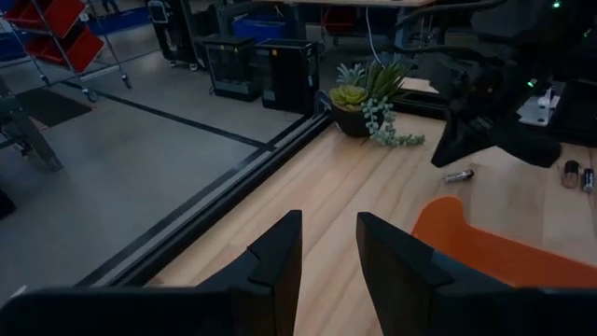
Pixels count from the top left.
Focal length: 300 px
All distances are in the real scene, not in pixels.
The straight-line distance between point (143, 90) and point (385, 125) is 3.45 m.
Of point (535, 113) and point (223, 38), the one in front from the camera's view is point (535, 113).
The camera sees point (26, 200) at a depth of 1.89 m.
